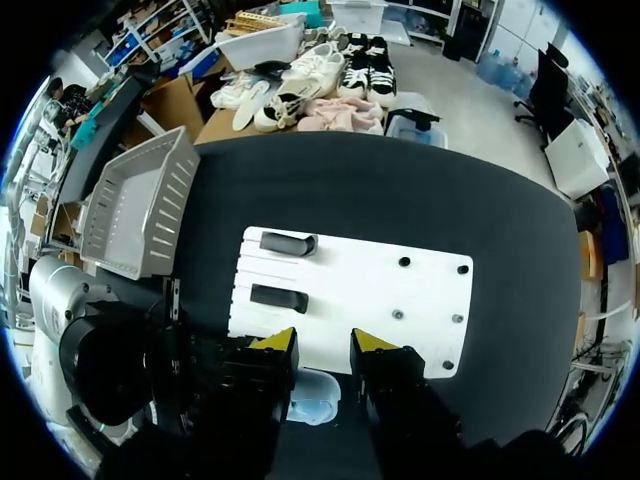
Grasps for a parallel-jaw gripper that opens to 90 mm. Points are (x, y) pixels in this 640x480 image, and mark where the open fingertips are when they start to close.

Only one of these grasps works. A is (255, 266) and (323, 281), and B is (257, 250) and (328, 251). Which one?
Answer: B

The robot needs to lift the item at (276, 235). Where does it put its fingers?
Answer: [[289, 265], [294, 229]]

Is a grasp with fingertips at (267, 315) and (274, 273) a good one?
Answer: Yes

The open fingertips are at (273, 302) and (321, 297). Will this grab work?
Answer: No

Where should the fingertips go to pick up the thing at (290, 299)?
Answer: [[280, 315], [286, 279]]

